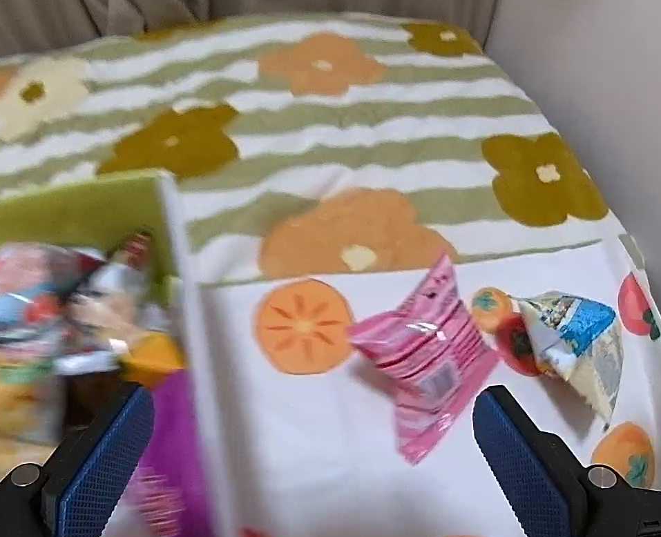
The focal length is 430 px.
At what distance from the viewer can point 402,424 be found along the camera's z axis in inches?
12.31

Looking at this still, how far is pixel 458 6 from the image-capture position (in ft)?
3.79

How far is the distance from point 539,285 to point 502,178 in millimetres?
425

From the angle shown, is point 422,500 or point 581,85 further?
point 581,85

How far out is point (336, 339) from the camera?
35.0 cm

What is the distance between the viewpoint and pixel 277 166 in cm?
73.2

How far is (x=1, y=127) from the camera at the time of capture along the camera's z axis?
0.74 metres

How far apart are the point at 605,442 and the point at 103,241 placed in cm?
45.6

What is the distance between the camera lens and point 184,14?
1002mm

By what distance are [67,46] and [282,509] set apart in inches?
52.22

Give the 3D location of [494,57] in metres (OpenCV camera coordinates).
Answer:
(0.544, -0.697, 1.211)

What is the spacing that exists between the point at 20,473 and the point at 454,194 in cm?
74.5

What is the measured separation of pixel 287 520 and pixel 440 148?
0.72 m

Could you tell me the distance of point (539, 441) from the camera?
0.283 ft

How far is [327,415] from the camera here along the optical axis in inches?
12.35

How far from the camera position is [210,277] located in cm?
58.1

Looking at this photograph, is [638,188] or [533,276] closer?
[533,276]

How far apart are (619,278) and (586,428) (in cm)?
18.3

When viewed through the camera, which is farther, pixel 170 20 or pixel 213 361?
pixel 170 20

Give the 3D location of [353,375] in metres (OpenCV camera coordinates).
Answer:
(0.019, 0.085, 0.334)

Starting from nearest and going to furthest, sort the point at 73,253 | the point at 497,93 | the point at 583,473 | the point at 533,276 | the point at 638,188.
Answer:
the point at 583,473, the point at 73,253, the point at 533,276, the point at 638,188, the point at 497,93

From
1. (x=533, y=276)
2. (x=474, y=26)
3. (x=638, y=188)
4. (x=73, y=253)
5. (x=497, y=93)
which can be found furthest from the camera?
(x=474, y=26)

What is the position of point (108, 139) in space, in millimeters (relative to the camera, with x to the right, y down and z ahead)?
(-447, -263, 750)
